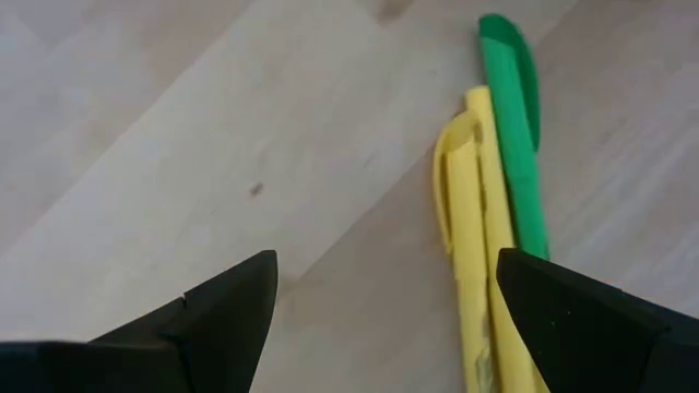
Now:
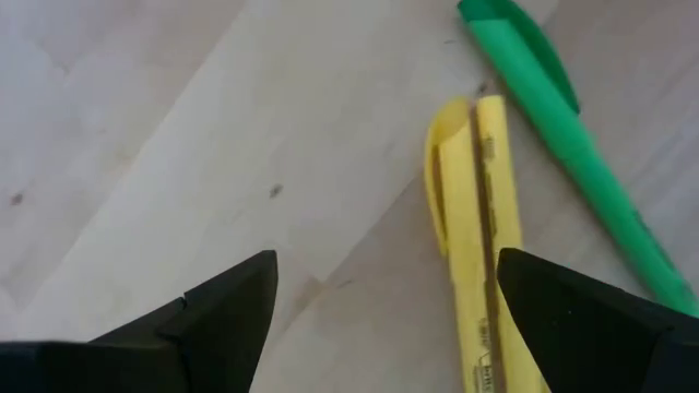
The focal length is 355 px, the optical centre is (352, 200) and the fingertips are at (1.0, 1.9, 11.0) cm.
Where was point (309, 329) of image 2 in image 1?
[289, 326]
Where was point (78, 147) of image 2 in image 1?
[55, 128]
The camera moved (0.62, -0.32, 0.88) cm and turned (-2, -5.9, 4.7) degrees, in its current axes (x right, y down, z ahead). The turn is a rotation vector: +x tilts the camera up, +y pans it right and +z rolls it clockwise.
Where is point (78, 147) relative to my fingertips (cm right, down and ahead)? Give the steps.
Match in image 1: (55, 128)
Lens distortion: small
Without the rotation = (55, 128) rotated by (2, 5.9, -4.7) degrees = (106, 143)
Shift in x = 106 - 78 = 28 px
Pixels from centre = 106 - 352 = -246 px
Depth = (focal length * move right - pixels from centre * move ahead) / shift = (355 * 0.62 - (-246) * 0.88) / 28 = (220.1 - (-216.48)) / 28 = 436.58 / 28 = 15.6 cm
Right of the camera ≈ -12.2 cm
Down from the camera ≈ -2.3 cm
From the fingertips = (right, down, depth) - fingertips = (-12.2, -2.3, 15.6) - (1.0, 1.9, 11.0) = (-13.2, -4.2, 4.6) cm
Between the fingers? no
